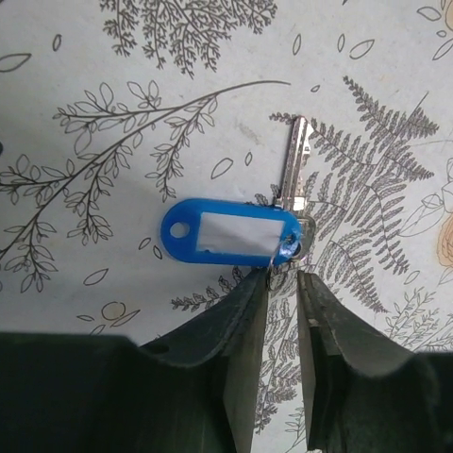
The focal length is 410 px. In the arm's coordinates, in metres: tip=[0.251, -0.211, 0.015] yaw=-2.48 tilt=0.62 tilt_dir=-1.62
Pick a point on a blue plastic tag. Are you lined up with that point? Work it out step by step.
Blue plastic tag: at (229, 233)
Going straight down, the gripper lands at: (272, 275)
Offset right in the picture: about -0.016 m
Offset up in the picture: about 0.021 m
Picture right, in the arm's axes = (cos(yaw), sin(yaw)) = (cos(-2.48), sin(-2.48)) = (-0.789, -0.614)
Picture up, in the arm's axes = (-sin(yaw), cos(yaw)) = (0.614, -0.789)
Move = offset right * picture right + offset up * picture up = -0.016 * (-0.789, -0.614) + 0.021 * (0.614, -0.789) = (0.026, -0.007) m
Target = tip + move = (0.251, -0.211) + (0.026, -0.007) = (0.277, -0.218) m
Distance to move = sqrt(0.026^2 + (-0.007)^2) = 0.027 m
Lined up (within 0.02 m)? 0.027 >= 0.02, so no
